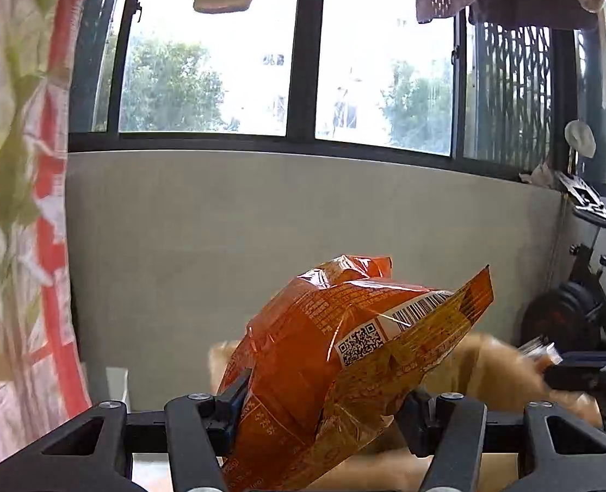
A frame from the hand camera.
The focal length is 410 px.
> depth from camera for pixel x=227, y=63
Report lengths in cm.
144.5
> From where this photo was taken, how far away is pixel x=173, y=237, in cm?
134.6
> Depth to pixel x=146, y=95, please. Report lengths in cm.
139.2
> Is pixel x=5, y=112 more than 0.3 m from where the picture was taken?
yes
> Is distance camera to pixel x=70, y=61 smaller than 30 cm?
no
